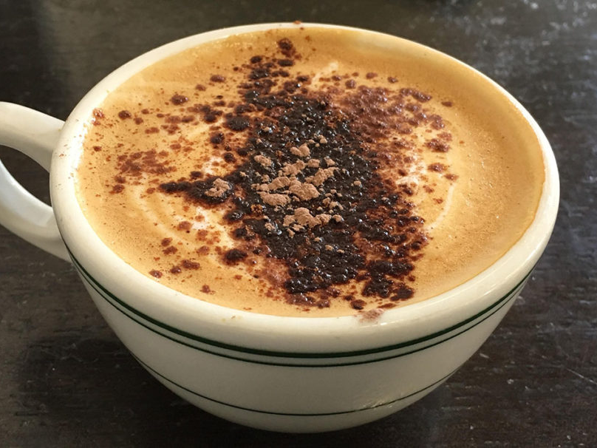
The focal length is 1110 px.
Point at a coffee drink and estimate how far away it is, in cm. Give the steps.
Pixel: (310, 174)
Edge pixels: (79, 170), (541, 178)
Size in the image = √((541 - 79)² + (178 - 170)²) = 462 px
True size ≈ 10.2 cm
Depth = focal length × true size / size in the image = 1110 × 10.2 / 462 = 24.5 cm
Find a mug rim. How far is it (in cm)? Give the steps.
Pixel: (269, 325)
Edge pixels: (58, 219), (522, 284)
Size in the image = √((522 - 58)² + (284 - 219)²) = 469 px
True size ≈ 8.7 cm
Depth = focal length × true size / size in the image = 1110 × 8.7 / 469 = 20.6 cm
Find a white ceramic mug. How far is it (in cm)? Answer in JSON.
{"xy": [227, 337], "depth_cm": 20.0}
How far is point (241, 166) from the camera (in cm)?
24.7
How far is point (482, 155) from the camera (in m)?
0.252
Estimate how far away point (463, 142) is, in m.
0.256
